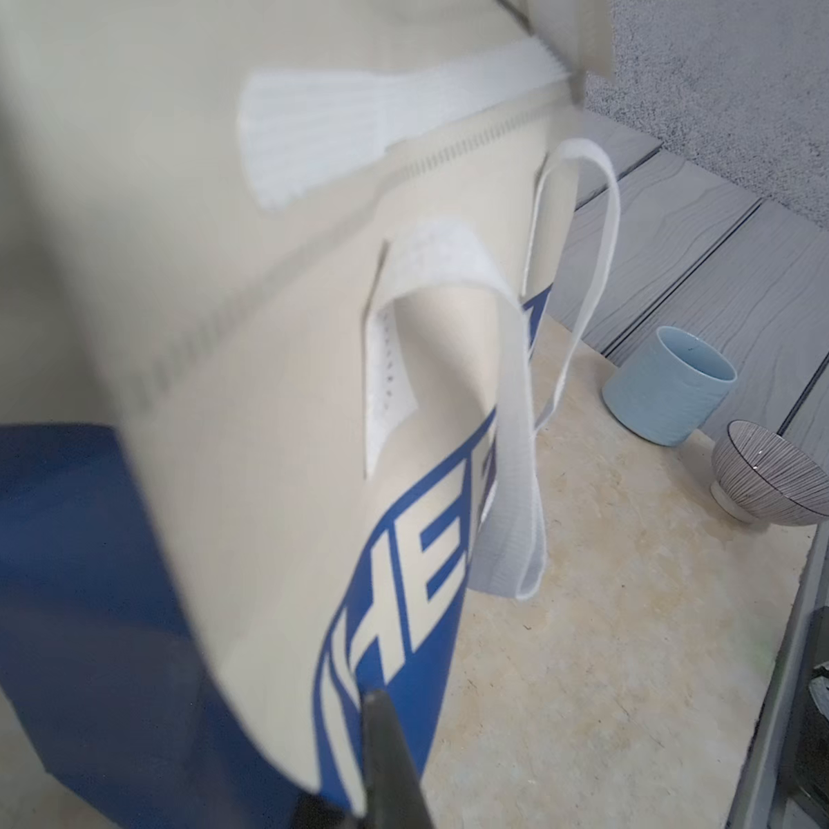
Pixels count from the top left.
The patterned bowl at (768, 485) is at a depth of 16.5 inches.
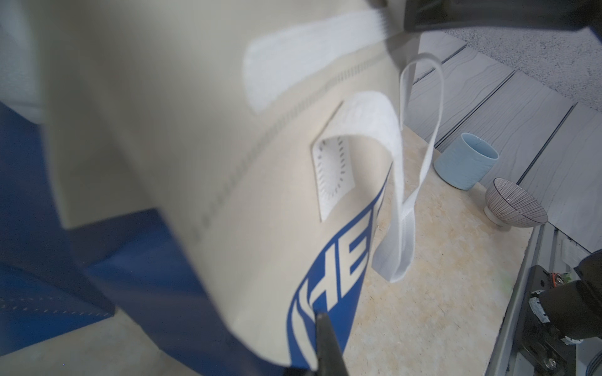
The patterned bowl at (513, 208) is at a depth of 15.8 inches.
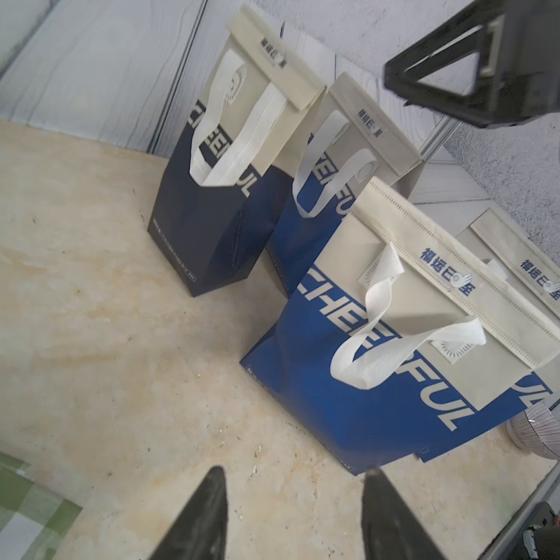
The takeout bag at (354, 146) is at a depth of 16.0 inches.
